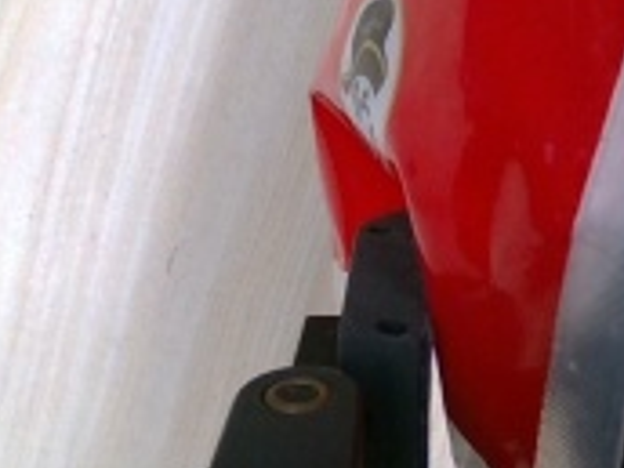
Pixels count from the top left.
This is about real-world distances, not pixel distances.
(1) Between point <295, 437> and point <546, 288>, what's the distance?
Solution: ~1.1 inches
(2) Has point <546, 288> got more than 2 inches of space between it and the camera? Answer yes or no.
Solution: yes
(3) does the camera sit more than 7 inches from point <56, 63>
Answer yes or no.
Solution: yes
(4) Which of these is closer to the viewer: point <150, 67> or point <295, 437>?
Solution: point <295, 437>
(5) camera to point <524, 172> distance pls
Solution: ~2.9 inches
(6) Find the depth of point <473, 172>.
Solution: ~3.2 inches
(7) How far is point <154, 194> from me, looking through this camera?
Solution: ~10.3 inches
